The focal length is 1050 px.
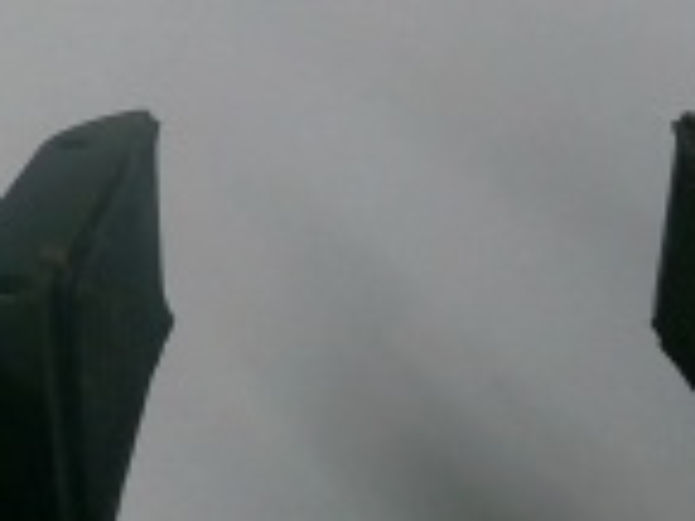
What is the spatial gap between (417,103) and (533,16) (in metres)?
0.025

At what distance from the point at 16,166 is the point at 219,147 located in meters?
0.036

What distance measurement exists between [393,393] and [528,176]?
4.0cm

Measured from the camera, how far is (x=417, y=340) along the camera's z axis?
15.1cm

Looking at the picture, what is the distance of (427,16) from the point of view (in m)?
0.179

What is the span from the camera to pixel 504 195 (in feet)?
0.522

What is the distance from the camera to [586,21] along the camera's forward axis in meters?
0.172

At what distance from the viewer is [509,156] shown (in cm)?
16.2

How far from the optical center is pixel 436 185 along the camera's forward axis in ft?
0.533

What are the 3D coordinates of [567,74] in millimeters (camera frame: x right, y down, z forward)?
(35, -30, 167)

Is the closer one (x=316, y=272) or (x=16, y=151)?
(x=316, y=272)

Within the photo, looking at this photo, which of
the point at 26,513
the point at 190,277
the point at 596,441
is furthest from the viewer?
the point at 190,277

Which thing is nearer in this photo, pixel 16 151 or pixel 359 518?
pixel 359 518

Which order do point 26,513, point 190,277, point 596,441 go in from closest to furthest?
1. point 26,513
2. point 596,441
3. point 190,277

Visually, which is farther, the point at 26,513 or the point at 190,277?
the point at 190,277

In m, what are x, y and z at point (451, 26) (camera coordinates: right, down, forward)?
(0.018, -0.040, 0.176)

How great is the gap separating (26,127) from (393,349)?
0.262 feet

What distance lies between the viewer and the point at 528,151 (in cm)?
16.2

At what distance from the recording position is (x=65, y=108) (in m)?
0.183

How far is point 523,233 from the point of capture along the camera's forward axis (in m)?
0.156

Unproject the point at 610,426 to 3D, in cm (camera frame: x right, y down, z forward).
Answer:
(3.4, 2.1, 14.0)

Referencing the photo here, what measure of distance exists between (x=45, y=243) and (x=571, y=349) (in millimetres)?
86

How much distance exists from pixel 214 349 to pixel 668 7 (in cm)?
9.2
